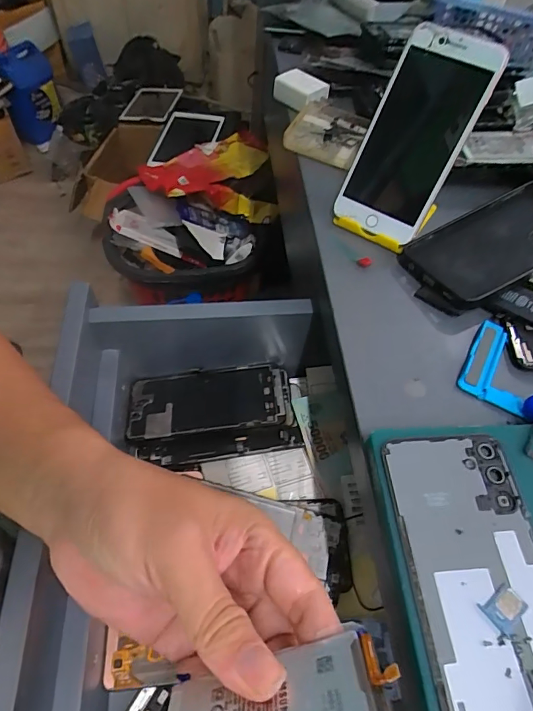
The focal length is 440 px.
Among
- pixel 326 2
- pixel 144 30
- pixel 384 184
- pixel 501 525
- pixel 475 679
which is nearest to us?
pixel 475 679

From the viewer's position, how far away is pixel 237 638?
0.178 m

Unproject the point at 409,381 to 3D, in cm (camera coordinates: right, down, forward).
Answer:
(10.0, 1.8, 30.9)

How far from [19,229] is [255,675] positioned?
1610mm

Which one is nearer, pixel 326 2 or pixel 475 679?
pixel 475 679

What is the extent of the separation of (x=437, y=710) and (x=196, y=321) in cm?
31.1

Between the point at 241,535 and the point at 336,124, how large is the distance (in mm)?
427

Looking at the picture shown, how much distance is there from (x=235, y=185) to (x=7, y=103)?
1015mm

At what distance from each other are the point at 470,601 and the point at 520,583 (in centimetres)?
2.9

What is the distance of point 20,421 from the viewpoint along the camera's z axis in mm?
253

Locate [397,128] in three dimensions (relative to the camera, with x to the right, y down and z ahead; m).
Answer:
(0.106, -0.184, 0.359)

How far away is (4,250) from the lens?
140.9 cm

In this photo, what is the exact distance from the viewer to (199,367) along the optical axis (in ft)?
1.506

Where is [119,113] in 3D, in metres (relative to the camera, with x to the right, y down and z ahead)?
(-0.511, -0.843, 1.541)

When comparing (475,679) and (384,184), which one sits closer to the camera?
(475,679)

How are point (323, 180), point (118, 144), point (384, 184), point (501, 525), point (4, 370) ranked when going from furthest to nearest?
point (118, 144), point (323, 180), point (384, 184), point (4, 370), point (501, 525)

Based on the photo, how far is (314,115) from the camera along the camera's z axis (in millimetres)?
482

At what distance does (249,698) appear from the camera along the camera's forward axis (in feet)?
0.542

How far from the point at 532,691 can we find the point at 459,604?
0.042 metres

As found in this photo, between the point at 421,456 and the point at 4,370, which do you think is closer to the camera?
the point at 421,456

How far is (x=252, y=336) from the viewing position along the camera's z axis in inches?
16.76

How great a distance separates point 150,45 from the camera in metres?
1.700

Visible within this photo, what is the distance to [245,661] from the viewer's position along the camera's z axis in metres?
0.172
